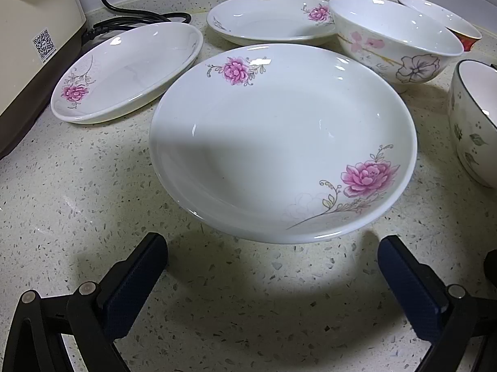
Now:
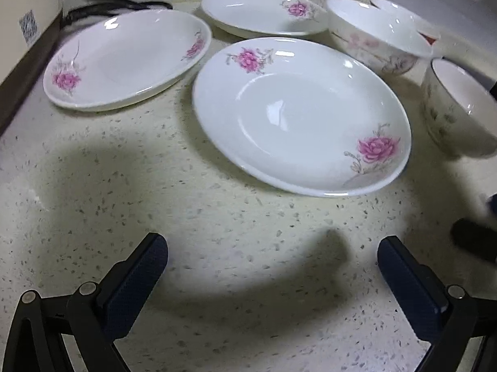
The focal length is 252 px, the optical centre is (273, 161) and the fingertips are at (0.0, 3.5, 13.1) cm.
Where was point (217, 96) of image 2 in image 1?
[187, 112]
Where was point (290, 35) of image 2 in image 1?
[291, 40]
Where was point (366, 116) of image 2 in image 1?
[365, 134]
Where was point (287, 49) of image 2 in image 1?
[267, 55]
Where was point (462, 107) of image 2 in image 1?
[492, 124]
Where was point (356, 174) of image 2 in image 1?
[324, 211]
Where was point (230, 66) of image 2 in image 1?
[211, 78]
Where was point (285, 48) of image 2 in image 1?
[267, 55]
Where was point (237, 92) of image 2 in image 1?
[212, 106]
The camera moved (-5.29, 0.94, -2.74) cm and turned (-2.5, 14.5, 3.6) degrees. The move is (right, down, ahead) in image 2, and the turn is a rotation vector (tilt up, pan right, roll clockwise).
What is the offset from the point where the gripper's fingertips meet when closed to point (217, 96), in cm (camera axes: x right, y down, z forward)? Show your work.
Same point in image 1: (187, 112)
Lens distortion: small
Corrected for the turn = (187, 112) rotated by (2.5, -14.5, -3.6) degrees = (102, 101)
Shift in x = 102 - 217 = -115 px
Pixels from centre = 102 - 273 = -171 px
Depth = (focal length * move right - pixels from centre * move ahead) / shift = (252 * (-5.29) - (-171) * (-2.74)) / (-115) = (-1333.08 - 468.54) / (-115) = -1801.62 / (-115) = 15.7 cm
Right of the camera ~ -3.6 cm
Down from the camera ~ -4.2 cm
Offset = (right, down, depth) - fingertips = (-3.6, -4.2, 15.7) - (0.0, 3.5, 13.1) = (-3.6, -7.7, 2.6) cm
Between the fingers? no
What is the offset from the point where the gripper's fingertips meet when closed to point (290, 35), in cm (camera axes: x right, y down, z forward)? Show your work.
Same point in image 1: (291, 40)
Lens distortion: large, but it mostly cancels out here
Corrected for the turn = (291, 40) rotated by (2.5, -14.5, -3.6) degrees = (218, 25)
Shift in x = 218 - 290 = -72 px
Pixels from centre = 218 - 273 = -55 px
Depth = (focal length * move right - pixels from centre * move ahead) / shift = (252 * (-5.29) - (-55) * (-2.74)) / (-72) = (-1333.08 - 150.7) / (-72) = -1483.78 / (-72) = 20.6 cm
Right of the camera ~ 1.5 cm
Down from the camera ~ -11.4 cm
Offset = (right, down, depth) - fingertips = (1.5, -11.4, 20.6) - (0.0, 3.5, 13.1) = (1.5, -14.9, 7.5) cm
Between the fingers? no
